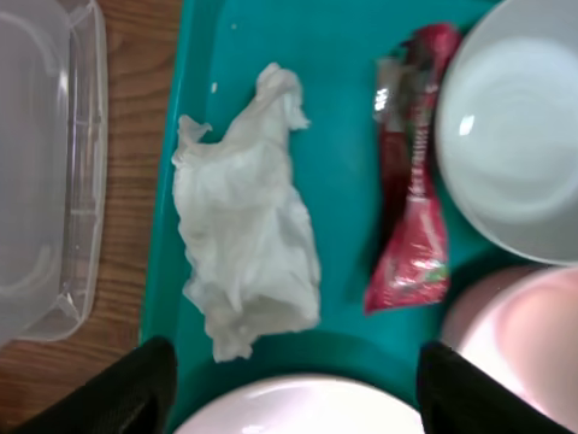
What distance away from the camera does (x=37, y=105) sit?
20.8 centimetres

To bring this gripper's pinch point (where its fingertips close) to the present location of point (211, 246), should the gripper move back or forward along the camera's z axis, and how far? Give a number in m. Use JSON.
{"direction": "forward", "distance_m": 0.100}

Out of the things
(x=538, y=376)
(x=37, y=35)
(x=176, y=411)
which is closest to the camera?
(x=538, y=376)

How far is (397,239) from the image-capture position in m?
0.18

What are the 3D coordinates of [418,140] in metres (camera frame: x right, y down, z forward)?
(0.053, -0.031, 0.160)

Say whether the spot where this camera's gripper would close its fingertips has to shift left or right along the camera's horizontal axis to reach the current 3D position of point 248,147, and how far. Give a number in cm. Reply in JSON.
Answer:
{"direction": "left", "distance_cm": 1.9}

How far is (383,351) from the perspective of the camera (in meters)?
0.22

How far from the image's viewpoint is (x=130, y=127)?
0.21m

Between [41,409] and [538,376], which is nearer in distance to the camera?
[538,376]

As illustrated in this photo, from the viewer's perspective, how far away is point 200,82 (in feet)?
0.66

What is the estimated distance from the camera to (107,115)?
210mm

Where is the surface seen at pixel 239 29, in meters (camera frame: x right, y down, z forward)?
(-0.026, -0.097, 0.203)

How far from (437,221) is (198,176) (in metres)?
0.11

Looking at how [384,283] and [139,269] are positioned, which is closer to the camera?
[384,283]

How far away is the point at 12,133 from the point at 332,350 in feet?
0.69

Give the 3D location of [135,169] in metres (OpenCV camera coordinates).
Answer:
(-0.084, -0.026, 0.216)

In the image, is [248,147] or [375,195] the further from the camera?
[375,195]

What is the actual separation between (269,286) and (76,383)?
0.14m

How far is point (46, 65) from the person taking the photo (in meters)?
0.21

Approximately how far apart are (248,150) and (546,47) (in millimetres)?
156

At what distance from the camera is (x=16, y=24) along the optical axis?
0.666ft

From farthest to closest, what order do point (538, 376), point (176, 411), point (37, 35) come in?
point (176, 411) > point (37, 35) > point (538, 376)

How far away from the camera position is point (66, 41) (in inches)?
8.02

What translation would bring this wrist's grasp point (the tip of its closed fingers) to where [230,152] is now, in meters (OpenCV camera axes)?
(-0.028, -0.063, 0.082)

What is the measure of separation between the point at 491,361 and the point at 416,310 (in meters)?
0.05

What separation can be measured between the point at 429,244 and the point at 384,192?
3.6 centimetres

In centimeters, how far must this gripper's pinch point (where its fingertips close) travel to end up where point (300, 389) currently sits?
13.4
